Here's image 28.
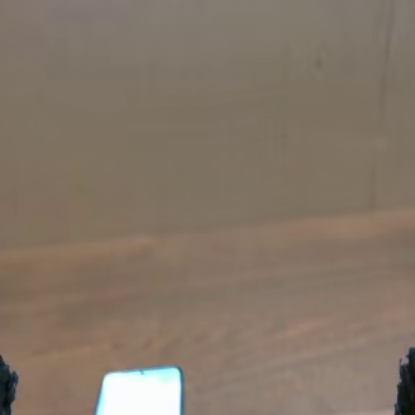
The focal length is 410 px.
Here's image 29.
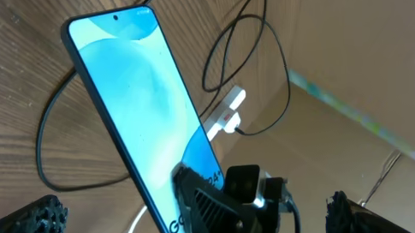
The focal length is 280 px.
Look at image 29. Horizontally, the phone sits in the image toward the left.
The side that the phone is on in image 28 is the left.
